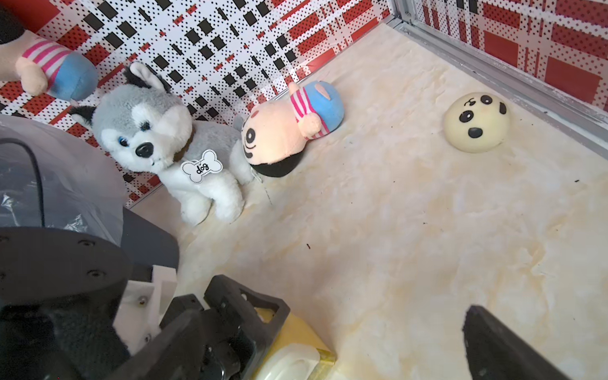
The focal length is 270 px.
Between the translucent yellow tray at (316, 378) and the spot at (98, 95), the one closer to the camera is the translucent yellow tray at (316, 378).
Along the camera's viewing axis, the spot at (115, 237) is fourteen inches out.
Relative to the camera, the spot at (335, 5) sits at a depth of twenty-two inches.
The camera's distance to the spot at (439, 316) comes out to ten inches.
Looking through the camera, the spot at (323, 167) is about seventeen inches away.
The spot at (344, 187) has a depth from the camera of fifteen inches.
The camera's distance to the spot at (499, 229) comes out to ten inches.
Measured point to point, the spot at (344, 187) and the translucent yellow tray at (316, 378) are eight inches apart.
